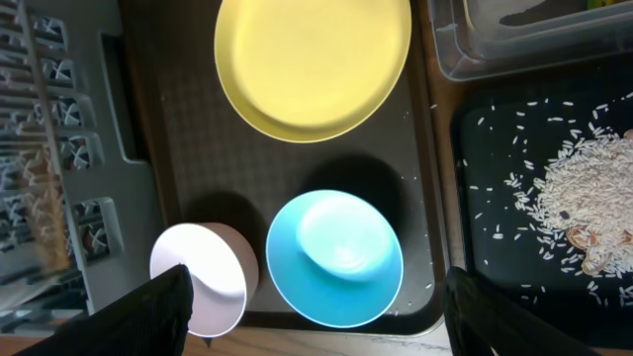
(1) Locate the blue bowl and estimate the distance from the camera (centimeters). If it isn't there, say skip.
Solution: (335, 258), 31.6 cm
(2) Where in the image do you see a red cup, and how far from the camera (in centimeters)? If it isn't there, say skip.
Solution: skip
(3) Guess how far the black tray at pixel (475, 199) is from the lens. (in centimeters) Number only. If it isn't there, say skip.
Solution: 26.9
